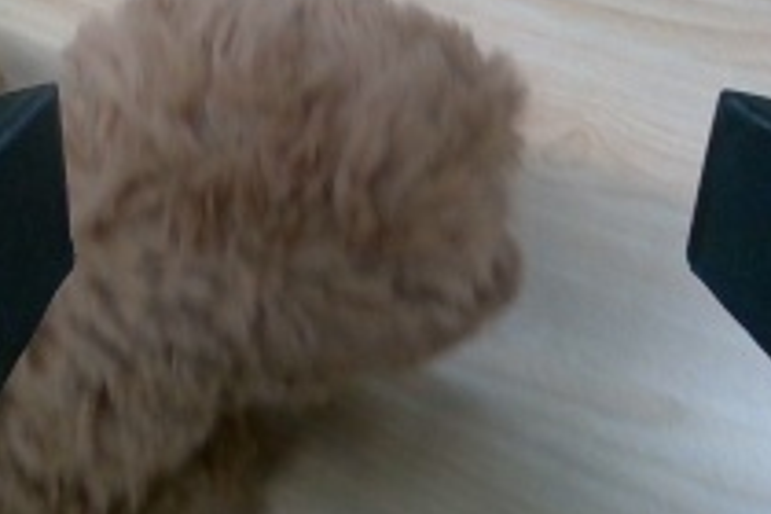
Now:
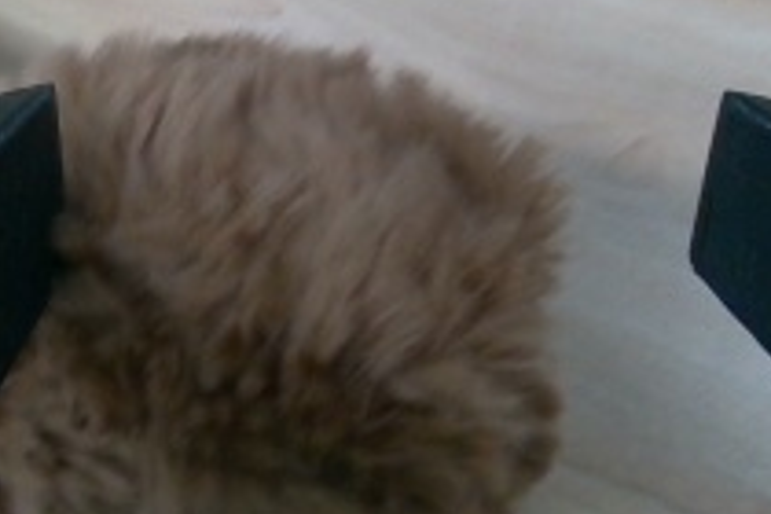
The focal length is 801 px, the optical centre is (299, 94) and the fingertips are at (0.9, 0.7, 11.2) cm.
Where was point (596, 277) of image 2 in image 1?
[541, 239]
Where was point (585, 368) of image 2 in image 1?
[533, 312]
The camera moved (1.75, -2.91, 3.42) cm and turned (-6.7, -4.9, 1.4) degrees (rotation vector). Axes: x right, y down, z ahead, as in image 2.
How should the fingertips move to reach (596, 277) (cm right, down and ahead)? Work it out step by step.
Same point in image 1: (541, 239)
Lens distortion: small
Without the rotation = (541, 239) rotated by (6.7, 4.9, -1.4) degrees = (616, 140)
Parallax in y = 140 - 277 = -137 px
Pixels from centre = 140 - 94 = 46 px
Depth = (focal length * move down - pixels from centre * move ahead) / parallax = (801 * (-2.91) - 46 * 3.42) / (-137) = (-2330.91 - 157.32) / (-137) = -2488.23 / (-137) = 18.2 cm
Right of the camera = (x - centre x) * depth / focal length = (596 - 299) * 18.2 / 801 = 6.7 cm
Down from the camera = (y - centre y) * depth / focal length = (277 - 94) * 18.2 / 801 = 4.2 cm
Offset = (right, down, depth) - fingertips = (6.7, 4.2, 18.2) - (0.9, 0.7, 11.2) = (5.8, 3.5, 7.0) cm
If I closed now, would that point be between the fingertips? no
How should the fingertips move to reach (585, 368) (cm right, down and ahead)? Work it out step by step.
Same point in image 1: (533, 312)
Lens distortion: small
Without the rotation = (533, 312) rotated by (6.7, 4.9, -1.4) degrees = (607, 212)
Parallax in y = 212 - 368 = -156 px
Pixels from centre = 212 - 94 = 118 px
Depth = (focal length * move down - pixels from centre * move ahead) / parallax = (801 * (-2.91) - 118 * 3.42) / (-156) = (-2330.91 - 403.56) / (-156) = -2734.47 / (-156) = 17.5 cm
Right of the camera = (x - centre x) * depth / focal length = (585 - 299) * 17.5 / 801 = 6.2 cm
Down from the camera = (y - centre y) * depth / focal length = (368 - 94) * 17.5 / 801 = 6.0 cm
Offset = (right, down, depth) - fingertips = (6.2, 6.0, 17.5) - (0.9, 0.7, 11.2) = (5.3, 5.3, 6.3) cm
If I closed now, would that point be between the fingertips? no
